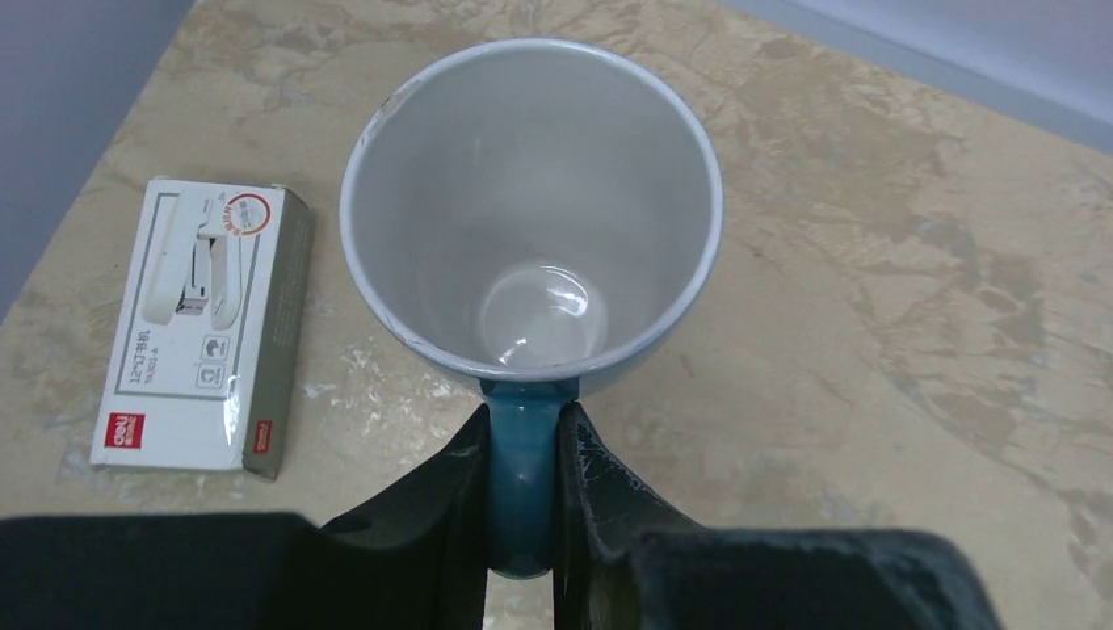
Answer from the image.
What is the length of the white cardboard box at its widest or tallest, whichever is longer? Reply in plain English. The span of the white cardboard box along its longest direction is 108mm.
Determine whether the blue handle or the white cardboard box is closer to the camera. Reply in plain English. Of the two, the blue handle and the white cardboard box, the one nearest the camera is the blue handle.
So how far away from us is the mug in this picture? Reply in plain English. The estimated depth of the mug from the camera is 160mm.
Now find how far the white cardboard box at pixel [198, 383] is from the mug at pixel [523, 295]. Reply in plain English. The direct distance between the mug at pixel [523, 295] and the white cardboard box at pixel [198, 383] works out to 135mm.
